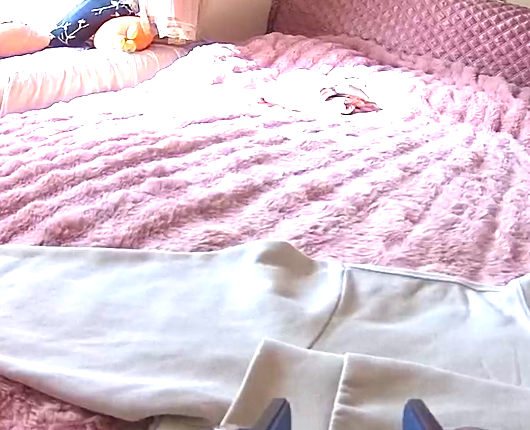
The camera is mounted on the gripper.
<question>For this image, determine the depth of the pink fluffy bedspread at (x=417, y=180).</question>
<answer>It's about 70.4 cm away.</answer>
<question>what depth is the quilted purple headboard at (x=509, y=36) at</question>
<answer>164.3 cm from the camera.</answer>
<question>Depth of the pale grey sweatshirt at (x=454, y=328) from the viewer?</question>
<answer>31.4 cm, roughly.</answer>
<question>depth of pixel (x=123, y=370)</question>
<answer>26.5 cm, roughly.</answer>
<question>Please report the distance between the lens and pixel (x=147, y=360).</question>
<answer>Pixel (x=147, y=360) sits about 27.4 cm away.</answer>
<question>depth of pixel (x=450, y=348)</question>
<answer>Approximately 29.0 cm.</answer>
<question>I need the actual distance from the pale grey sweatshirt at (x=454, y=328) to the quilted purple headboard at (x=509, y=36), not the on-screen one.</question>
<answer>Estimated: 179.1 cm.</answer>
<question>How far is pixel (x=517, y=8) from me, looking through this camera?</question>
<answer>About 164.4 cm from the camera.</answer>
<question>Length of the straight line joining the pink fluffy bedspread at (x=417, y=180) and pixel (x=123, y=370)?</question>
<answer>Somewhere around 56.7 cm.</answer>
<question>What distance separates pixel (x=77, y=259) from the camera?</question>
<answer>About 39.4 cm from the camera.</answer>
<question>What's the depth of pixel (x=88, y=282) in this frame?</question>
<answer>Close to 36.0 cm.</answer>
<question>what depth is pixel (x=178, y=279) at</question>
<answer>36.9 cm.</answer>
